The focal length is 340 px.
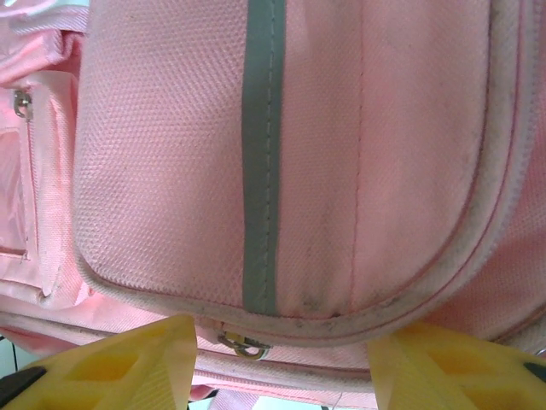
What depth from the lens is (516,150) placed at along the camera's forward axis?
0.07m

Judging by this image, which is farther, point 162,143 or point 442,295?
point 162,143

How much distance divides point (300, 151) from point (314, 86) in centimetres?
1.8

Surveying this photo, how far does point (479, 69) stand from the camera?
0.239 ft

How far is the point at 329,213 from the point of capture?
9.1 cm

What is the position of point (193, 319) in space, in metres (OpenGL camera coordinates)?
(-0.022, -0.030, -0.092)

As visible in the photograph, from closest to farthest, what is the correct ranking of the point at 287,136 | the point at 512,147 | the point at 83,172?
the point at 512,147 → the point at 287,136 → the point at 83,172

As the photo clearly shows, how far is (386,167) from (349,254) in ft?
0.08

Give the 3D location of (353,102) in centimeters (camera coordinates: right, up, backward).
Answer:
(2.1, 2.8, -8.8)

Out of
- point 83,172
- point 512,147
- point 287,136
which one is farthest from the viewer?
point 83,172

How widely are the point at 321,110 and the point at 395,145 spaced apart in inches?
0.84

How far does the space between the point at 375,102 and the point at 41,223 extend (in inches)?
6.35

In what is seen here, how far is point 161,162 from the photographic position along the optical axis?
4.11 inches

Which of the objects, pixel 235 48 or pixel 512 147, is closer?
pixel 512 147

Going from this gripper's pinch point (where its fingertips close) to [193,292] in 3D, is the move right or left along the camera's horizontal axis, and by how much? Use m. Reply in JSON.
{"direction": "left", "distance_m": 0.026}

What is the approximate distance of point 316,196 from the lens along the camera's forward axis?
0.09 metres

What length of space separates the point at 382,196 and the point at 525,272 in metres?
0.04

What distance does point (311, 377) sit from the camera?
10.3cm

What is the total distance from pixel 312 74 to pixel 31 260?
168mm

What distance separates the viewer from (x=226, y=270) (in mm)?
99

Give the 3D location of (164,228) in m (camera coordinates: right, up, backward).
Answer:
(-0.034, -0.006, -0.106)

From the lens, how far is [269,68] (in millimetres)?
91

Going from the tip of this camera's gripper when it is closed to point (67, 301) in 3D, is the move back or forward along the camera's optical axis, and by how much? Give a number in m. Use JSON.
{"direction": "forward", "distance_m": 0.072}

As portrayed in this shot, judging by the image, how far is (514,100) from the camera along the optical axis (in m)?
0.07

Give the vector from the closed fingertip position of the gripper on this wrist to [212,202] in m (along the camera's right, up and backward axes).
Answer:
(-0.020, 0.036, -0.007)

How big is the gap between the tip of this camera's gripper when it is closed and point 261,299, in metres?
0.01
